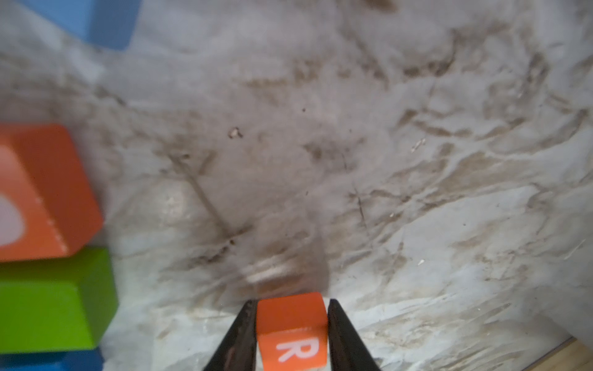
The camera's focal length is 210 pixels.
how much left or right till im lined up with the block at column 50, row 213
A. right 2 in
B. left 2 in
B

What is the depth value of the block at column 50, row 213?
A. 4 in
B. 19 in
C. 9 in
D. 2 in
D

